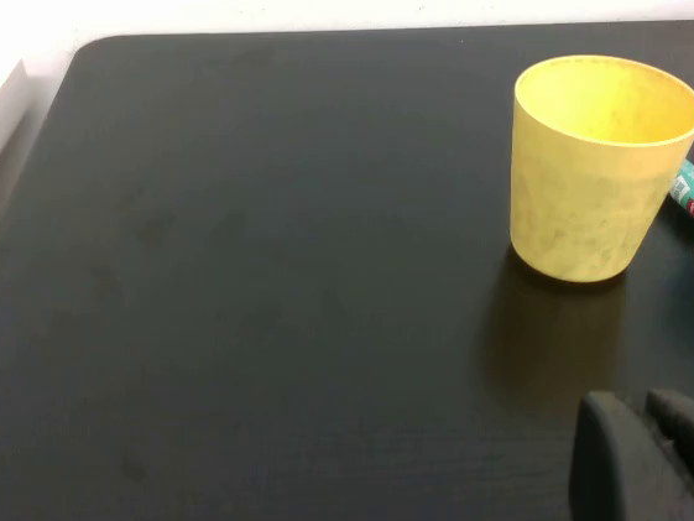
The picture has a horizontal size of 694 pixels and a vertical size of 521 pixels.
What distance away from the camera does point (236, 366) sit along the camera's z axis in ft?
1.062

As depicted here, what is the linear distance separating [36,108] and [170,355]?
14.61 inches

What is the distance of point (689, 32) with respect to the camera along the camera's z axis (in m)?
0.593

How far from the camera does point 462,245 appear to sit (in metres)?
0.388

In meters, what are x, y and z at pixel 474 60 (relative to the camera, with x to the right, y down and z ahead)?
(0.094, -0.149, 0.557)

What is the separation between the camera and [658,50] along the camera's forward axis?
0.567 meters

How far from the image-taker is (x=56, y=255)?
38.1cm

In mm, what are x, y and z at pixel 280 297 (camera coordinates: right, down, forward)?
(-32, 18, 357)

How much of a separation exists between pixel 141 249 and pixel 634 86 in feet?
0.830

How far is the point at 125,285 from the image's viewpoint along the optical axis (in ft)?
1.194

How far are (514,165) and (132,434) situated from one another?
205 millimetres

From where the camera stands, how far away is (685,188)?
15.87 inches

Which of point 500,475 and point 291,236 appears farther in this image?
point 291,236

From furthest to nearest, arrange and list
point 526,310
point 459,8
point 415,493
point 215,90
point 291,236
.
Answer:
point 459,8
point 215,90
point 291,236
point 526,310
point 415,493

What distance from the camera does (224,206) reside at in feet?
1.362

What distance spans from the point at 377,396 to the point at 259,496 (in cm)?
6.4

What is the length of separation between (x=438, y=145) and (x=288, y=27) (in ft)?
0.672

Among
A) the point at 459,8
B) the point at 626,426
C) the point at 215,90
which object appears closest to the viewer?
the point at 626,426

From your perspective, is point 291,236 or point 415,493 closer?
point 415,493

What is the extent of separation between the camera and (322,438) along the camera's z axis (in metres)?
0.295

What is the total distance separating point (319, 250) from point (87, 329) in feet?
0.385

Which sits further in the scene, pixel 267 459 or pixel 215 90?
pixel 215 90

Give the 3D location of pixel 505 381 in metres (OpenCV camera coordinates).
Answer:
(0.067, 0.051, 0.317)
